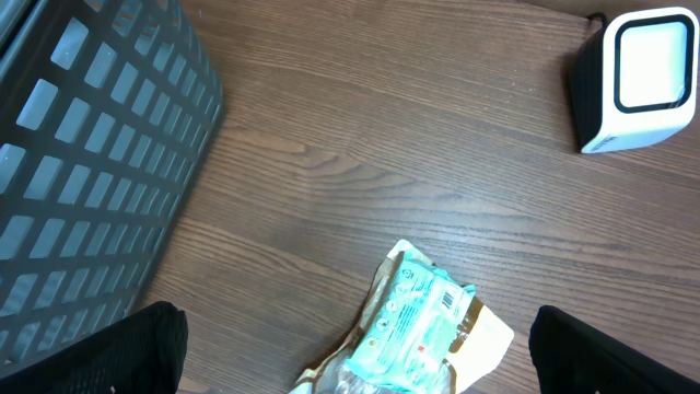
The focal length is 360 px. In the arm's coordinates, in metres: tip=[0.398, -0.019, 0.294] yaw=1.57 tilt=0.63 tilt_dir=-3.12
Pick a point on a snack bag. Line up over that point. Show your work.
Snack bag: pixel (429, 339)
Where the gripper would land: (354, 276)
Gap right in the picture ≈ 0.071 m
Gap up in the picture ≈ -0.055 m
Picture right, in the arm's axes = (cos(yaw), sin(yaw)) = (cos(1.57), sin(1.57)) = (0.001, 1.000)
Picture up, in the arm's axes = (-sin(yaw), cos(yaw)) = (-1.000, 0.001)
Move = gap right × picture right + gap up × picture up = 0.071 × (0.001, 1.000) + (-0.055) × (-1.000, 0.001) = (0.055, 0.071) m
Goal = tip + move = (0.398, -0.019) + (0.055, 0.071) = (0.453, 0.052) m
Length of the move = √(0.055² + 0.071²) = 0.090 m
Lined up already (within 0.02 m)? 0.090 ≥ 0.02, so no
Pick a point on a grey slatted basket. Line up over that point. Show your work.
Grey slatted basket: pixel (113, 94)
Where the gripper would land: (354, 276)
Gap right in the picture ≈ -0.156 m
Gap up in the picture ≈ 0.121 m
Picture right, in the arm's axes = (cos(yaw), sin(yaw)) = (cos(1.57), sin(1.57)) = (0.001, 1.000)
Picture up, in the arm's axes = (-sin(yaw), cos(yaw)) = (-1.000, 0.001)
Move = gap right × picture right + gap up × picture up = -0.156 × (0.001, 1.000) + 0.121 × (-1.000, 0.001) = (-0.121, -0.156) m
Goal = tip + move = (0.398, -0.019) + (-0.121, -0.156) = (0.277, -0.175) m
Length of the move = √((-0.121)² + (-0.156)²) = 0.197 m
Lined up already (within 0.02 m)? 0.197 ≥ 0.02, so no
